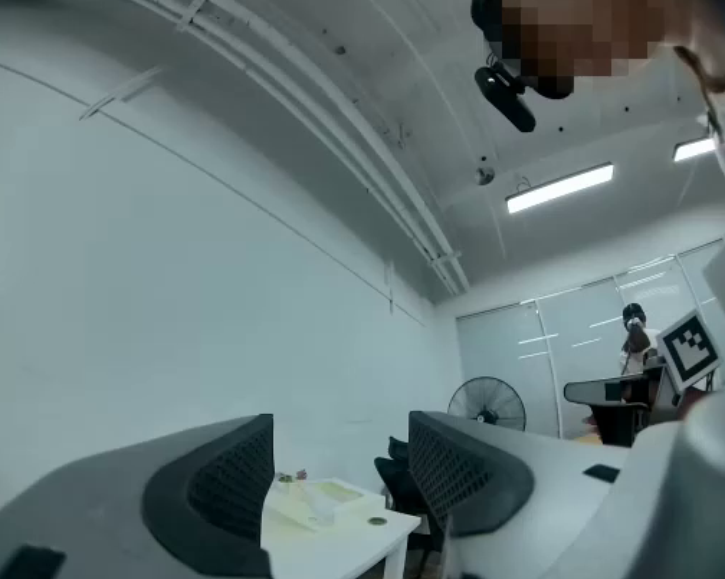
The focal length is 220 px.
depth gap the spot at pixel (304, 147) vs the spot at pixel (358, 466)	0.588 m
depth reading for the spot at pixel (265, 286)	0.997 m
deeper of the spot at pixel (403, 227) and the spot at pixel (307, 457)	the spot at pixel (403, 227)
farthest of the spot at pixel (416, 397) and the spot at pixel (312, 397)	the spot at pixel (416, 397)
